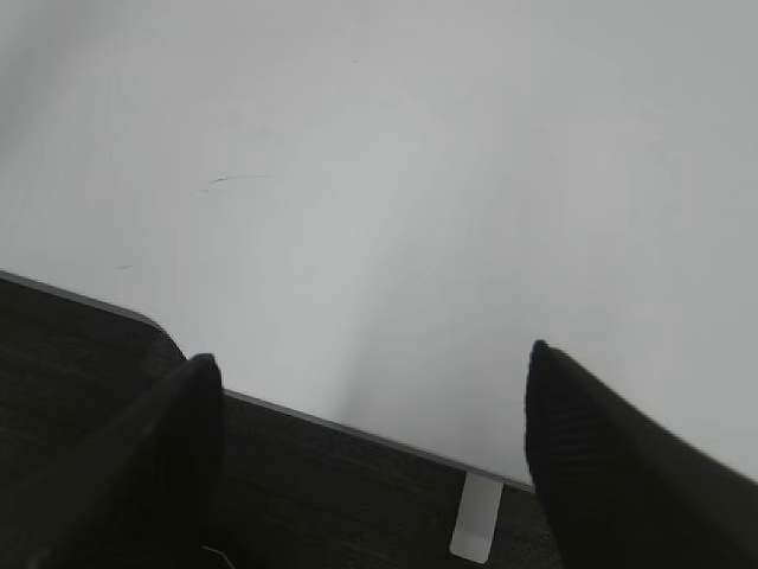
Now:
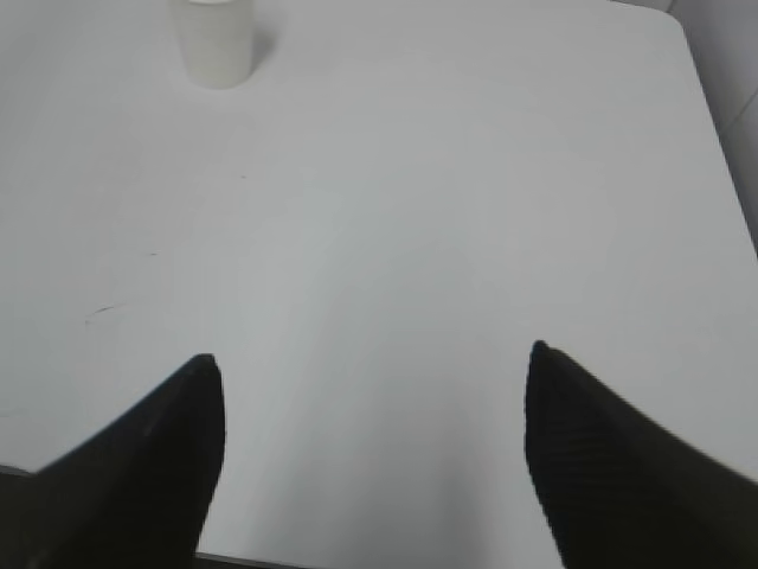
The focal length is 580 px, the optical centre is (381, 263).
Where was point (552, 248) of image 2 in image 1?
[679, 168]
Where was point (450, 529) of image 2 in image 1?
hidden
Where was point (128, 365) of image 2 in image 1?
[237, 236]
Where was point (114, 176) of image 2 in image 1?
[232, 51]
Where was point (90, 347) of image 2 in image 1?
[204, 215]
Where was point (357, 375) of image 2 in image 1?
[452, 273]
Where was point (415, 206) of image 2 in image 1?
[532, 110]
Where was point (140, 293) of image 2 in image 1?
[251, 169]
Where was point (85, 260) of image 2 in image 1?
[203, 132]
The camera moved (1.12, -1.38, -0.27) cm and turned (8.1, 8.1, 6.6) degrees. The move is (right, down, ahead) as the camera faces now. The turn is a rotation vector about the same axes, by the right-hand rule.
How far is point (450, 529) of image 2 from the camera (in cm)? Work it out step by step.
In image 1: hidden, so can't triangulate
Depth by eye ≈ 29.9 cm
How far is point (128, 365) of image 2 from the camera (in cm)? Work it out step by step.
In image 1: (237, 236)
Lens distortion: small
With the camera's turn undone = (237, 236) rotated by (-8.1, -8.1, -6.6) degrees = (148, 341)
Shift in y = 341 - 365 = -24 px
Pixels from centre = 341 - 263 = 78 px
Depth = (focal length * move down - pixels from centre * move ahead) / shift = (580 * (-1.38) - 78 * (-0.27)) / (-24) = (-800.4 - (-21.06)) / (-24) = -779.34 / (-24) = 32.5 cm
